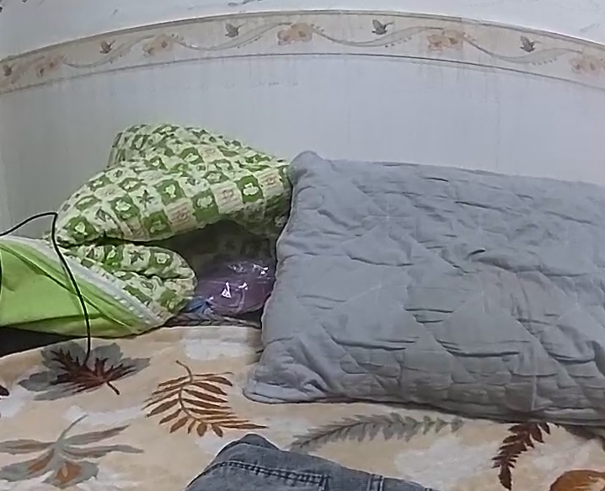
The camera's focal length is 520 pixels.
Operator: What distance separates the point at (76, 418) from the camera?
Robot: 21.4 in
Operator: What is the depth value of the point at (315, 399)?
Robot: 25.0 in
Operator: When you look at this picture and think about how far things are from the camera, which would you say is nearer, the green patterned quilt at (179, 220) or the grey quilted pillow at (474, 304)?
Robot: the grey quilted pillow
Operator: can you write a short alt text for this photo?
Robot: a bed against a wall with a pillow, some bunched-up bedding and a bit of folded denim on it.
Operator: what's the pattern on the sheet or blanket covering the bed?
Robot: big leaves and fern-like fronds
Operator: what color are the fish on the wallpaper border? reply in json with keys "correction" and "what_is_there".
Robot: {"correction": "there are no fish on the border", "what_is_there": "birds and flowers"}
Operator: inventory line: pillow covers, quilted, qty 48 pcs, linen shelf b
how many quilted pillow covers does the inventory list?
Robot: the inventory lists 48 pcs of quilted pillow covers.
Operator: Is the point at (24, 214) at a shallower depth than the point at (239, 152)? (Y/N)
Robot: N
